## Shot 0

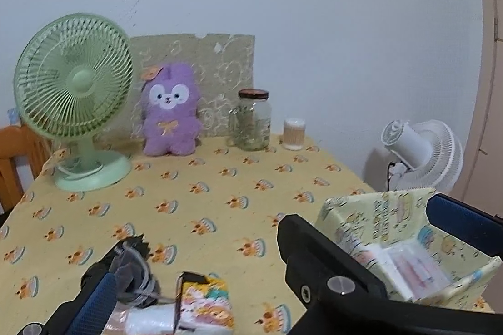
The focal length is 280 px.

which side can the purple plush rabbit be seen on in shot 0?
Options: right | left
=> left
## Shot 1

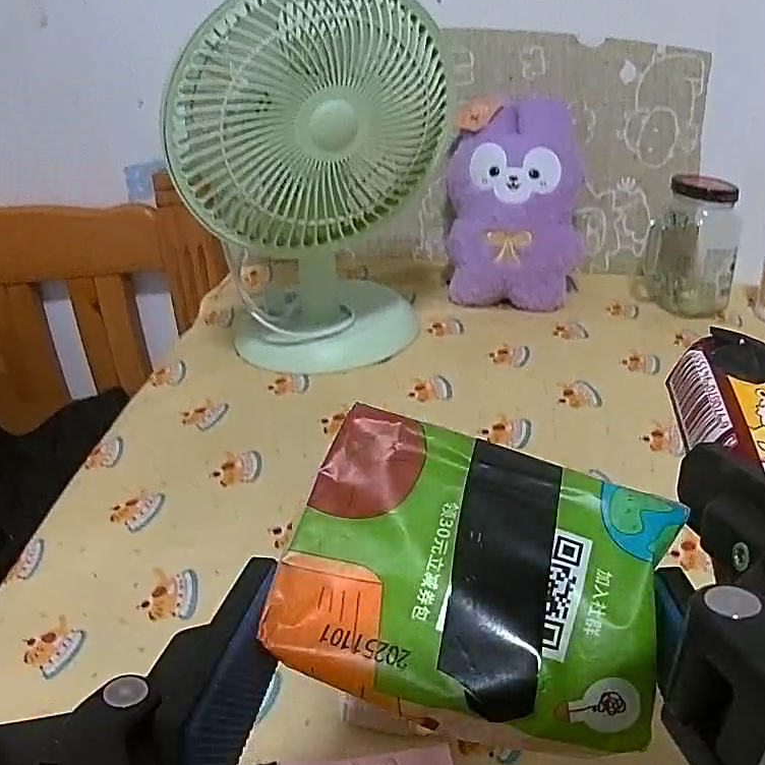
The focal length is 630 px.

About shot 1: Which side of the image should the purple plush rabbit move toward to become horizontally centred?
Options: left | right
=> left
